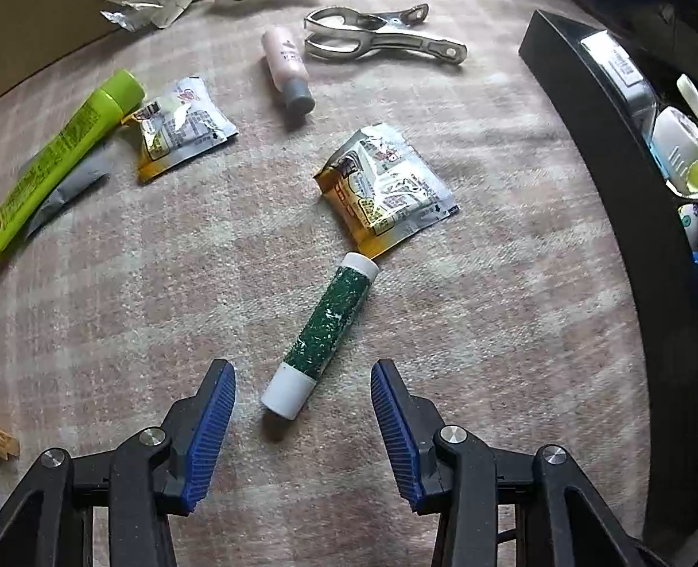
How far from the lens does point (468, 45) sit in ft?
0.695

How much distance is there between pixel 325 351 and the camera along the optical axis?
13.2cm

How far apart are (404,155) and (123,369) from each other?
171 mm

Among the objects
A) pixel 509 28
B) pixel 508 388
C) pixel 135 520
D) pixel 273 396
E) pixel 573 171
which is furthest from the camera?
pixel 509 28

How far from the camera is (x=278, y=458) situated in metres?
0.130

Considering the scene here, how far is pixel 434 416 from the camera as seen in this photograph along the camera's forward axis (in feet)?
0.285

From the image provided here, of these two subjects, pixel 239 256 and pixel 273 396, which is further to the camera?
pixel 239 256

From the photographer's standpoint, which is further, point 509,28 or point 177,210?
point 509,28

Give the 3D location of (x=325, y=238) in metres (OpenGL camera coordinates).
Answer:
(-0.011, 0.020, -0.159)

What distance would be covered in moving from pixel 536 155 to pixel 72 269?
10.77 inches

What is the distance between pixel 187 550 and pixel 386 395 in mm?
120

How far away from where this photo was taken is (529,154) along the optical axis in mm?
184

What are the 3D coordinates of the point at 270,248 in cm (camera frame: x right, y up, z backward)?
(-3.5, 1.6, -15.6)

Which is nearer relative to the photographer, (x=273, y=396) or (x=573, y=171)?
(x=273, y=396)

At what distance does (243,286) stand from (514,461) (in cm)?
12.5

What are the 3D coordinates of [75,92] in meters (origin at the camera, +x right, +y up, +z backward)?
(-0.207, 0.151, -0.182)

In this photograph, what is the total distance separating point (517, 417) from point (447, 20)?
0.282 metres

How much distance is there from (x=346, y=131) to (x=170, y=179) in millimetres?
97

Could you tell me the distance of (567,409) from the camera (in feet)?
0.471

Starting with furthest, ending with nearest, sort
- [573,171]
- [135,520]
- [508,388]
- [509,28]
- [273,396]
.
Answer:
[509,28] > [573,171] > [508,388] > [273,396] > [135,520]

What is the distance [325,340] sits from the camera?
13.2cm

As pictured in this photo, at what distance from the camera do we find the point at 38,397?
12.3 cm

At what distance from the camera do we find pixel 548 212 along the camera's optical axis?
6.80 inches
